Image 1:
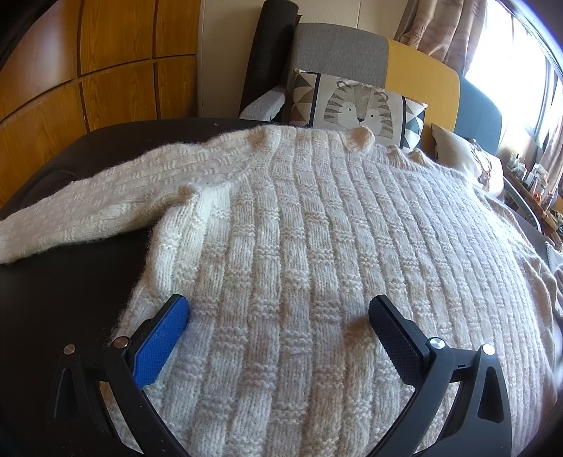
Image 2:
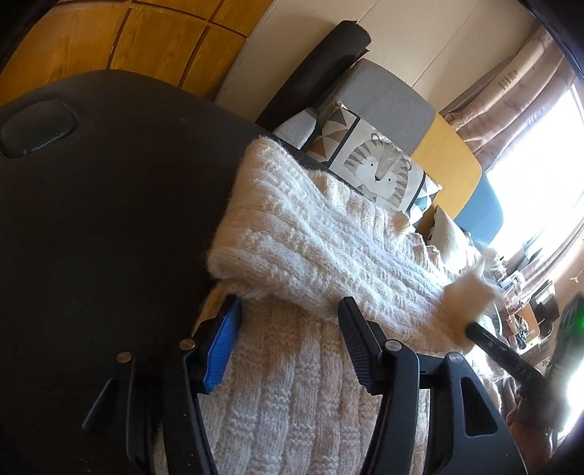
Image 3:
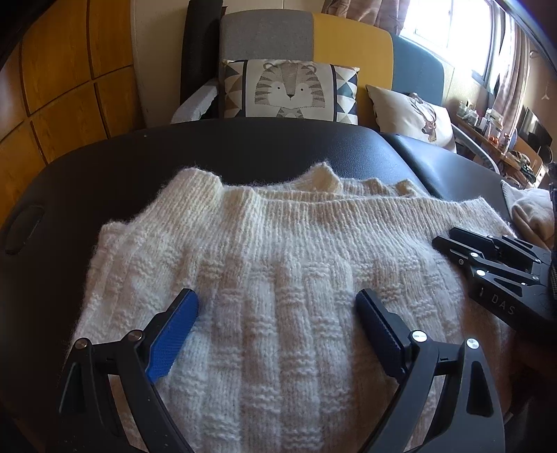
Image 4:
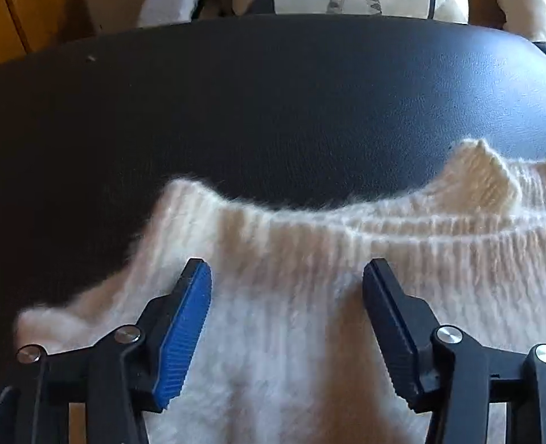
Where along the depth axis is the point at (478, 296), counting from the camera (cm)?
The point at (478, 296) sits about 11.6 cm away.
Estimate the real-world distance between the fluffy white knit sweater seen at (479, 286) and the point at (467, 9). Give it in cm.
Looks like 73.8 cm.
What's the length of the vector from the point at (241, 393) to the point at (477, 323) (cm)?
Around 8.8 cm, point to point.
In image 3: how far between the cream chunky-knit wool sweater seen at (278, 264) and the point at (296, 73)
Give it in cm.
Roughly 74.6 cm.
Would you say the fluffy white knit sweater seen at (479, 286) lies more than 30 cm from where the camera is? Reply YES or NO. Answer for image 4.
NO
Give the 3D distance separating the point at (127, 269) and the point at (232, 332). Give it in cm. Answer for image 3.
About 7.9 cm apart.
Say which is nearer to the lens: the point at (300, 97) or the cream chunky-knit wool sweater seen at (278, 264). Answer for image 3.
The cream chunky-knit wool sweater seen at (278, 264) is the nearer one.
